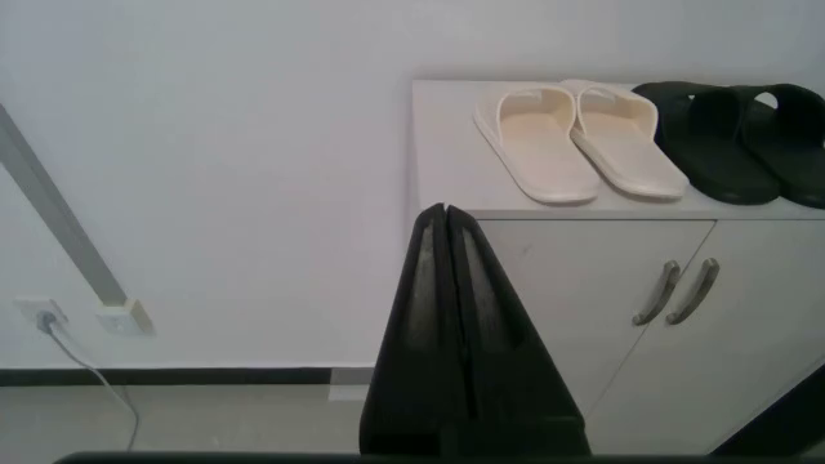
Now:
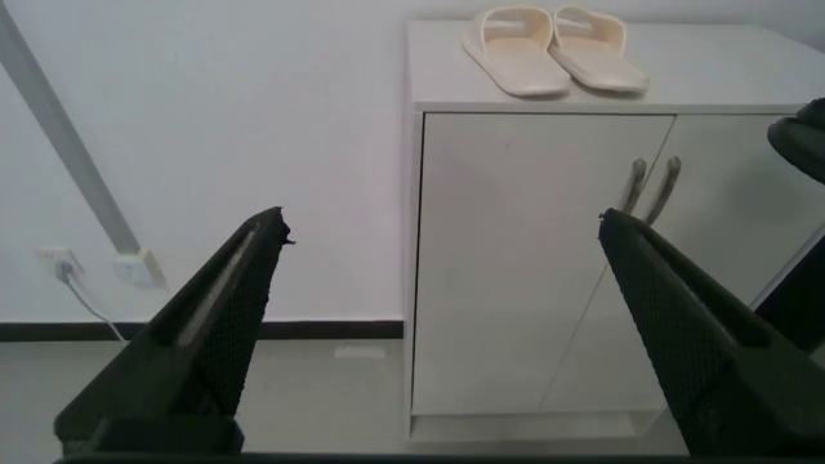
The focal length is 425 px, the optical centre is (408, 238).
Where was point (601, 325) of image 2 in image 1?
[617, 405]
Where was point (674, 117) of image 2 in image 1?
[714, 222]
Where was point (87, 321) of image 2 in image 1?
[69, 367]
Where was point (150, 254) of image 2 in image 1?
[138, 304]
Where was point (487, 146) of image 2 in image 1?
[506, 252]
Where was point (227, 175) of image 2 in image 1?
[218, 230]
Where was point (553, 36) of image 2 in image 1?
[576, 120]
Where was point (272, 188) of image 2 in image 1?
[267, 243]
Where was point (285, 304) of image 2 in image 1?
[280, 351]
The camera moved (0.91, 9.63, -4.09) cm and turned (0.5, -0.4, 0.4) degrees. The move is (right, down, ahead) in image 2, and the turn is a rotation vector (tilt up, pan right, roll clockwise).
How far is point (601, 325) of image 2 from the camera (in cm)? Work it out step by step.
Match in image 1: (617, 405)
Lens distortion: small
With the camera's turn undone = (617, 405) rotated by (-0.5, 0.4, -0.4) degrees = (623, 408)
Parallax in y = 408 − 325 = 83 px
Pixels from centre = 408 − 238 = 170 px
Depth = (focal length × move down − pixels from centre × move ahead) / parallax = (425 × 9.63 − 170 × (-4.09)) / 83 = (4092.75 − (-695.3)) / 83 = 4788.05 / 83 = 57.7 cm
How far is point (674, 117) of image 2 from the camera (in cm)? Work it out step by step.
Match in image 1: (714, 222)
Lens distortion: small
With the camera's turn undone = (714, 222) rotated by (-0.5, 0.4, -0.4) degrees = (718, 223)
Parallax in y = 223 − 117 = 106 px
Pixels from centre = 223 − 238 = -15 px
Depth = (focal length × move down − pixels from centre × move ahead) / parallax = (425 × 9.63 − (-15) × (-4.09)) / 106 = (4092.75 − 61.35) / 106 = 4031.4 / 106 = 38.0 cm
